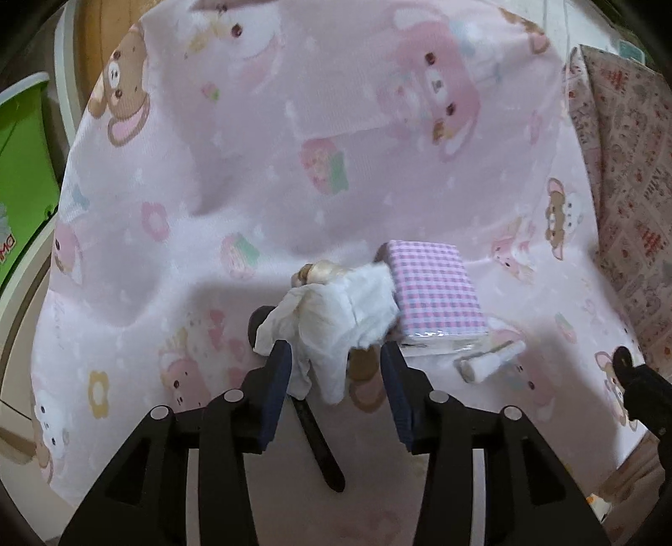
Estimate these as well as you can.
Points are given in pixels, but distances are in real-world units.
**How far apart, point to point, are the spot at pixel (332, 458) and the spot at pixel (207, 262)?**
approximately 13.9 cm

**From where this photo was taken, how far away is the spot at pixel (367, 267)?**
approximately 14.0 cm

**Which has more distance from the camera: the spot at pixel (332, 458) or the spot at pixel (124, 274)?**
the spot at pixel (124, 274)

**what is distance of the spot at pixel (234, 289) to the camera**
approximately 16.3 cm

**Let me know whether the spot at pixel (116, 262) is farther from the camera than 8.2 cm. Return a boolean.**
true

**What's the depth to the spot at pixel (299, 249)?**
approximately 16.7 cm

